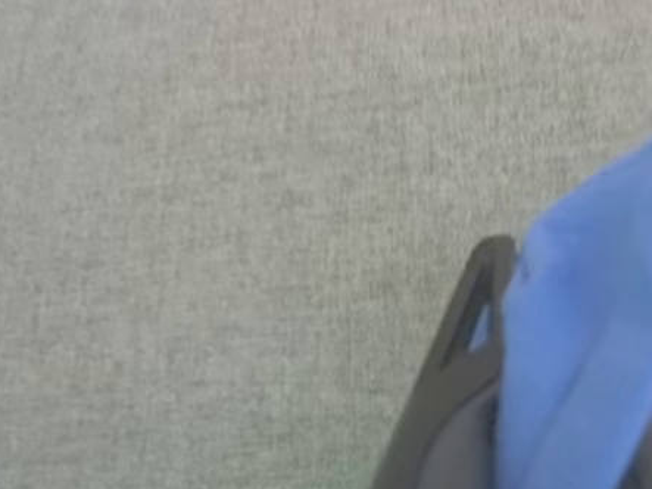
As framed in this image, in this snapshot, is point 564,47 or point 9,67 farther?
point 9,67

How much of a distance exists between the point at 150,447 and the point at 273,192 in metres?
0.06

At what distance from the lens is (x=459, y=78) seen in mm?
152

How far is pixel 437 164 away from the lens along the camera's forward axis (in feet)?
0.49

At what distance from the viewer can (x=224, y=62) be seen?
0.591ft

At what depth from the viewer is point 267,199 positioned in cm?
16.3

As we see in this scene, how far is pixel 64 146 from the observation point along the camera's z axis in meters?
0.19

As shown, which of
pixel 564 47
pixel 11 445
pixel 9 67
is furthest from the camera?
pixel 9 67

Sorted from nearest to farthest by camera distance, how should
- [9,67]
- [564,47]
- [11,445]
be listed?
[564,47] → [11,445] → [9,67]

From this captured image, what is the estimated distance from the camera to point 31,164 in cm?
19.6

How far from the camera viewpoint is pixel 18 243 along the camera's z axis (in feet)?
0.62

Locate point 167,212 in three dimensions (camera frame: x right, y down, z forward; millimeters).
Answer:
(-34, -8, 173)

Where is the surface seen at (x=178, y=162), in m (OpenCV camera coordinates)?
(-0.032, -0.019, 0.176)

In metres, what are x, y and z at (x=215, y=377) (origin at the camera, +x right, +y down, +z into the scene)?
(-0.021, 0.027, 0.156)

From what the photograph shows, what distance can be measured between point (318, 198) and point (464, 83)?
4.0cm

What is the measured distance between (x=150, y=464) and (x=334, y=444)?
4.0 centimetres

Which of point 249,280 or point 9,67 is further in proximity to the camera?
point 9,67

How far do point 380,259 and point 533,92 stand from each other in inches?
1.86

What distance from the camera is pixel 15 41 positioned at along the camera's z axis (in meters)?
0.21

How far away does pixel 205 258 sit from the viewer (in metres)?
0.17

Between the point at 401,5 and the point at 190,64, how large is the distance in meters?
0.05

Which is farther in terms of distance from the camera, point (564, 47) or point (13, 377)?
point (13, 377)

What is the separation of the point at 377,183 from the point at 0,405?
0.10 metres
